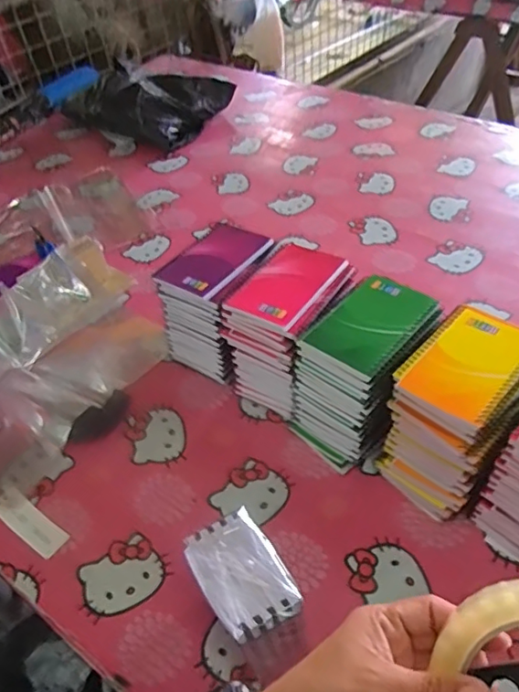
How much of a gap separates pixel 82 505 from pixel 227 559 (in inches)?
10.53

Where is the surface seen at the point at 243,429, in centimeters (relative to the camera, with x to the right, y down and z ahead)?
(-1.9, 10.2, 66.1)

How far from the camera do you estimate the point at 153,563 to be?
1.807ft

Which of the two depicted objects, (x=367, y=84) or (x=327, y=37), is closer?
(x=327, y=37)

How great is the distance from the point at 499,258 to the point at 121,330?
58.5 centimetres

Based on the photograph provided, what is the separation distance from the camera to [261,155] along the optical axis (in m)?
1.16

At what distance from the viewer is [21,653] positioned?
40.28 inches

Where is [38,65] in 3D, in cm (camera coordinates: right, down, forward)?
(-53.8, -68.2, 141.7)

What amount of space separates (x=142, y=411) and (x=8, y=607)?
76.1 cm

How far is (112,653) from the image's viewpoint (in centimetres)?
48.9

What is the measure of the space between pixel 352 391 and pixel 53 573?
355 millimetres

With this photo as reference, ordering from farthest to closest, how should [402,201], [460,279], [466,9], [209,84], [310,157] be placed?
[466,9]
[209,84]
[310,157]
[402,201]
[460,279]

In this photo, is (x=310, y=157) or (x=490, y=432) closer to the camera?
(x=490, y=432)

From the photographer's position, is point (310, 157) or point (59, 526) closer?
point (59, 526)

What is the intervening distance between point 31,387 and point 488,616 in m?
0.66

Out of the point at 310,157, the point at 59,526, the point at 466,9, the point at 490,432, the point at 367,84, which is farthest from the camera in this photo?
the point at 367,84

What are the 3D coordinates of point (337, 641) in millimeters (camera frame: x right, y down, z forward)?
(42, 157, 282)

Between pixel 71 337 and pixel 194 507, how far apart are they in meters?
0.35

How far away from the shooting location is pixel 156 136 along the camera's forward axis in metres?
1.20

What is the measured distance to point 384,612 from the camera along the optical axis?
0.954 feet

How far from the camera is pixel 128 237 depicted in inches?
40.10

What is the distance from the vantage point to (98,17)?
1.50 meters

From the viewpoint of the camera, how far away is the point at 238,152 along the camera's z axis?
1.18m
